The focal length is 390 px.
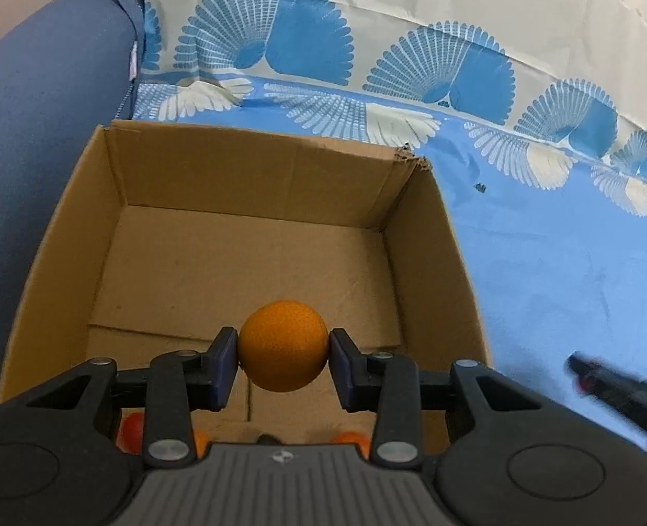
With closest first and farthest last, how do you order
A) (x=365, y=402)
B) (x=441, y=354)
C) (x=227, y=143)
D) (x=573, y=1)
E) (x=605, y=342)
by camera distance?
(x=365, y=402) → (x=441, y=354) → (x=227, y=143) → (x=605, y=342) → (x=573, y=1)

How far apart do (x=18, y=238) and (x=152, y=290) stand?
123mm

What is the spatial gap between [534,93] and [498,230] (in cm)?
31.3

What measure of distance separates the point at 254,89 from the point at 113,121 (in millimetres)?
298

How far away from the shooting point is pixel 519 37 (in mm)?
505

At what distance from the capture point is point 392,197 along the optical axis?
0.354 m

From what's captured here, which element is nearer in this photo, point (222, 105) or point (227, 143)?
point (227, 143)

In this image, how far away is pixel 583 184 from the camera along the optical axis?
0.598 m

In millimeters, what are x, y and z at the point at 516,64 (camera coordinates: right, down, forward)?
(336, -326, 540)

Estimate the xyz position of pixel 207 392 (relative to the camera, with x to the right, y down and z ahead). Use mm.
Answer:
(-30, 34, 95)

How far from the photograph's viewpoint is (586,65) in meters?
0.533

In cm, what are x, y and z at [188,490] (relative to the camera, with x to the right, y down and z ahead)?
(-2.0, 3.5, 5.0)

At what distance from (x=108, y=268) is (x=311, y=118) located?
1.157 feet

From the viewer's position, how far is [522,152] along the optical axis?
59.1 cm

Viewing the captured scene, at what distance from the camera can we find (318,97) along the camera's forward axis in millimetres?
527

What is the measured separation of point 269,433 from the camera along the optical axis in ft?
0.883

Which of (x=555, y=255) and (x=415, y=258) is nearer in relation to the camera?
(x=415, y=258)

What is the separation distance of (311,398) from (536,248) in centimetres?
37.2

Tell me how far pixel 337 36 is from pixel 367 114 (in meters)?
0.124

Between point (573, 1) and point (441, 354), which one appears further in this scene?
point (573, 1)

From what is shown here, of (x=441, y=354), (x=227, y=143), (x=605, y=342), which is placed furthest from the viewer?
(x=605, y=342)

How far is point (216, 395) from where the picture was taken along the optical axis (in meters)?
0.096

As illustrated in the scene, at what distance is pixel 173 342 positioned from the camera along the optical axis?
288mm
